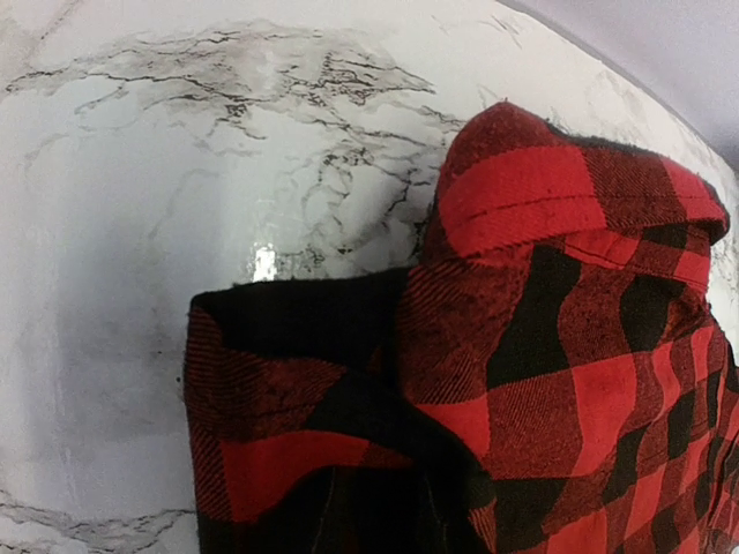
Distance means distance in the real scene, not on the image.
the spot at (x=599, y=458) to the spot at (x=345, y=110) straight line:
0.15 meters.
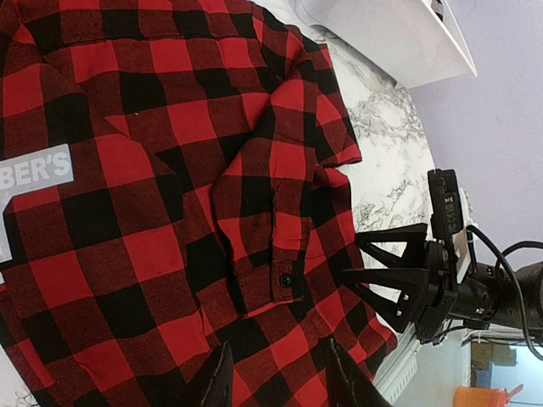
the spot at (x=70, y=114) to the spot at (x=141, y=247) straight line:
0.11 meters.
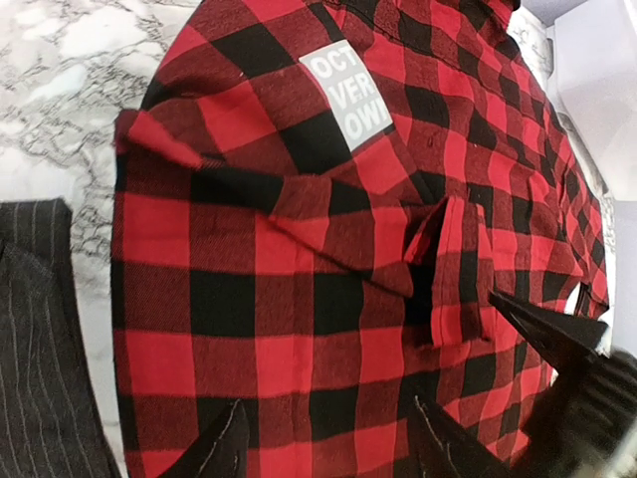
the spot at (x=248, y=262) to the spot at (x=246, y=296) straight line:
0.02 meters.
